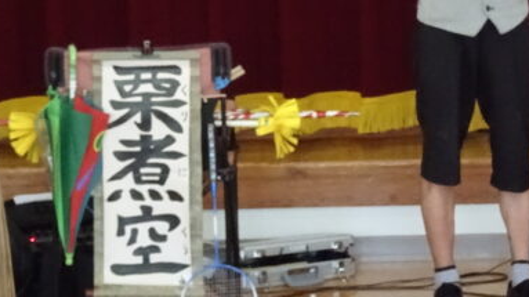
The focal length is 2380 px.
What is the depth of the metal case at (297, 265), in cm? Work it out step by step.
Opposite edges: (240, 266), (354, 259)
True size ≈ 36.7 cm
Apparent size = √((354 − 240)² + (266 − 259)²) = 114 px
Distance = focal length × true size / apparent size = 2380 × 36.7 / 114 = 766.2 cm
